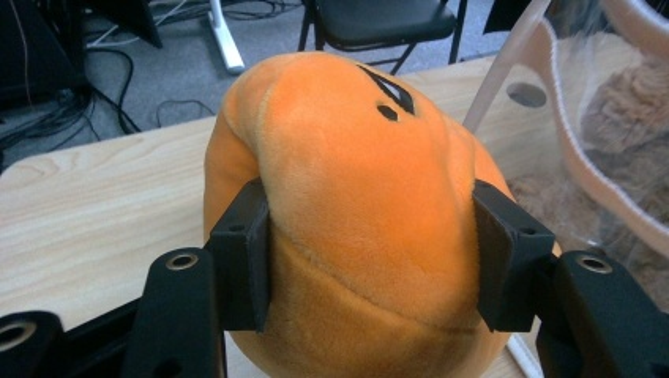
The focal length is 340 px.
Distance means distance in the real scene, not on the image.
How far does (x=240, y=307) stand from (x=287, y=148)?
0.124ft

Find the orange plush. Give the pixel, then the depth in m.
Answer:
[363,207], 0.080 m

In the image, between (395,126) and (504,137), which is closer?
(395,126)

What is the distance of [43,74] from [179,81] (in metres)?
0.425

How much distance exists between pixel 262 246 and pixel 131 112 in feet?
4.640

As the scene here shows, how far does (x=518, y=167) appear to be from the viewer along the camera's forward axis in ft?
1.116

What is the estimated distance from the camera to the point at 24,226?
27.2 centimetres

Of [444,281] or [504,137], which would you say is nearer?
[444,281]

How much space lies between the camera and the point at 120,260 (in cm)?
25.8

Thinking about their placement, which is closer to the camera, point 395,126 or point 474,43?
point 395,126

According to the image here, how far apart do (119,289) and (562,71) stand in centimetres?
30.0

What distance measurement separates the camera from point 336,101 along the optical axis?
90 mm

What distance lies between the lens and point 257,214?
80mm

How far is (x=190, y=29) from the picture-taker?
1619 millimetres

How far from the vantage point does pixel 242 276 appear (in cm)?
7.4

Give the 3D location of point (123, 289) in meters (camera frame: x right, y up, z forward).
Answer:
(-0.152, -0.072, 0.245)

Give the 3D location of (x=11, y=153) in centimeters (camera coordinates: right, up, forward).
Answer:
(-103.9, 11.6, 109.5)

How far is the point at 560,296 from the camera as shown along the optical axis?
2.67 inches
